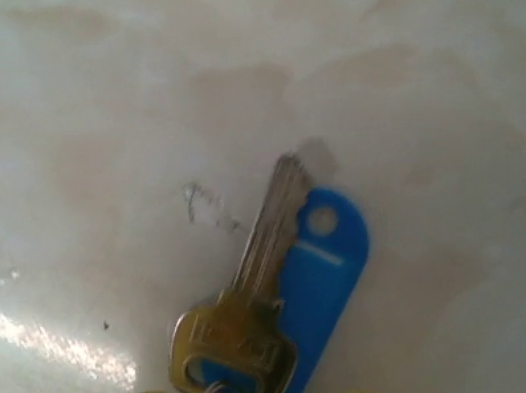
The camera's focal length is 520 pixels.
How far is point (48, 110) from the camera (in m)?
0.10
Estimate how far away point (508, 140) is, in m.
0.10
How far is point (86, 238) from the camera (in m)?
0.11
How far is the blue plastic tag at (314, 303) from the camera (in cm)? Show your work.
Physical size ≈ 1.2 cm
Opposite edges: (281, 294), (341, 311)
Apparent size = √((341 − 281)² + (311 − 294)²) = 62 px
Depth = focal length × physical size / apparent size = 520 × 1.2 / 62 = 10.1 cm
